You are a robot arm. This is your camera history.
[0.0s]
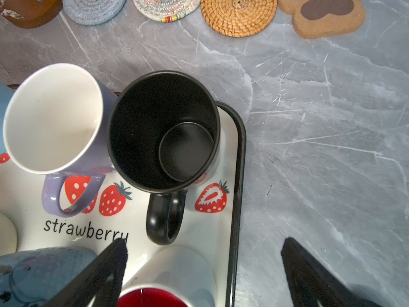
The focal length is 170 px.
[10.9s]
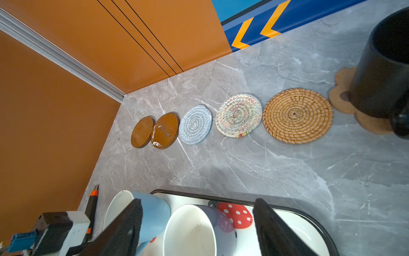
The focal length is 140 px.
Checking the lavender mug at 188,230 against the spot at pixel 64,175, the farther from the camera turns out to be the spot at pixel 64,175.
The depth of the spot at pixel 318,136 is 23.1 cm.
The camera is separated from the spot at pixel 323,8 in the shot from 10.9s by 33.3 cm.
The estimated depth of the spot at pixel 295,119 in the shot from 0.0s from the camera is 21.0 cm.
